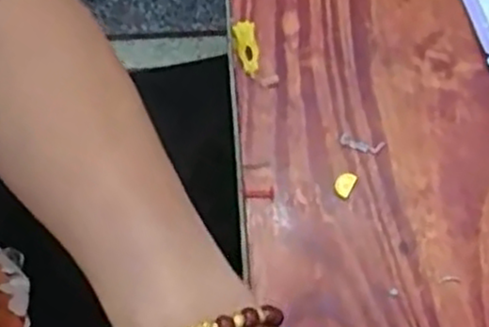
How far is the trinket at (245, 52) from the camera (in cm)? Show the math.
Endpoints: (240, 20), (252, 78)
Physical size ≈ 3.2 cm
Size in pixels = sqrt((252 - 240)^2 + (78 - 20)^2) = 59 px
Focal length ≈ 730 px
Distance from the camera = focal length * physical size / size in pixels = 730 * 3.2 / 59 = 39.6 cm
